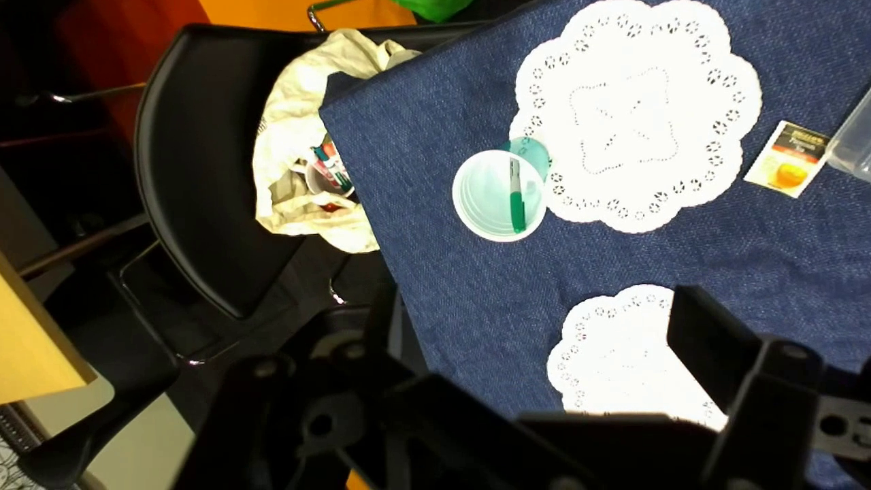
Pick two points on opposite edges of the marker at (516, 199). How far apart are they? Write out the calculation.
True span: about 7.9 cm
Edges: (513, 159), (519, 233)
Apparent span = sqrt((519 - 513)^2 + (233 - 159)^2) = 74 px
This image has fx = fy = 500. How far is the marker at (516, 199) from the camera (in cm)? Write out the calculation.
Distance = focal length * true span / apparent span = 500 * 7.9 / 74 = 53.4 cm
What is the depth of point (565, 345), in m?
0.685
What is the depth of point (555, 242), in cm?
62.7
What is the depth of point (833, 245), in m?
0.523
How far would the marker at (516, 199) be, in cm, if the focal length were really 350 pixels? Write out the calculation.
Distance = focal length * true span / apparent span = 350 * 7.9 / 74 = 37.4 cm
